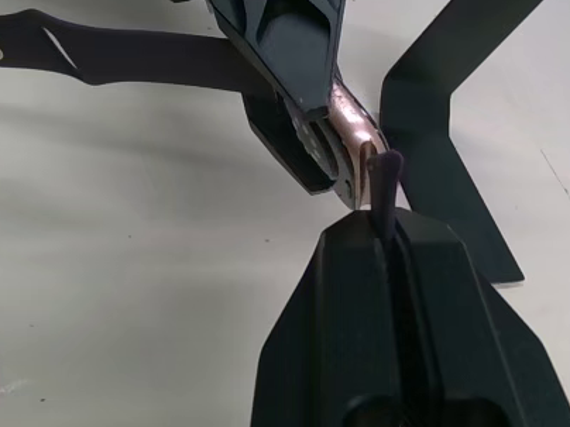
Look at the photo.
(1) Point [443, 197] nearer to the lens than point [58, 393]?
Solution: no
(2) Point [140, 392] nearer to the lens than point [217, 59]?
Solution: no
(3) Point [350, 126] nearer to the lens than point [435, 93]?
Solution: yes
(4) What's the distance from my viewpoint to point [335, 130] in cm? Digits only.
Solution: 10.7
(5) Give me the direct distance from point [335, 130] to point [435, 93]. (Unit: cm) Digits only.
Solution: 21.8
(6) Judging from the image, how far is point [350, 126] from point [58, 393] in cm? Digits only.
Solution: 10.7
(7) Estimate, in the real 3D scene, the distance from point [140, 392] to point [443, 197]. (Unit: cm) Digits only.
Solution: 17.9
